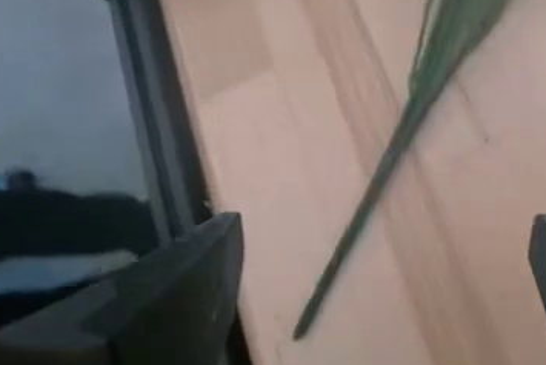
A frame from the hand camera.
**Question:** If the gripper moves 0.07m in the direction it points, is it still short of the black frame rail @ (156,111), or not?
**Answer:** yes

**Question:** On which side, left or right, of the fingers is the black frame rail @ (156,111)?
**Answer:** left

